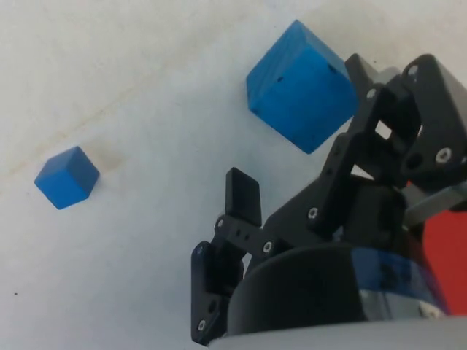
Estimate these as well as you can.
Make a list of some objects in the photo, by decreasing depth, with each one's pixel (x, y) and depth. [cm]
blue cube: [68, 178]; 30.8 cm
blue cube: [300, 87]; 24.4 cm

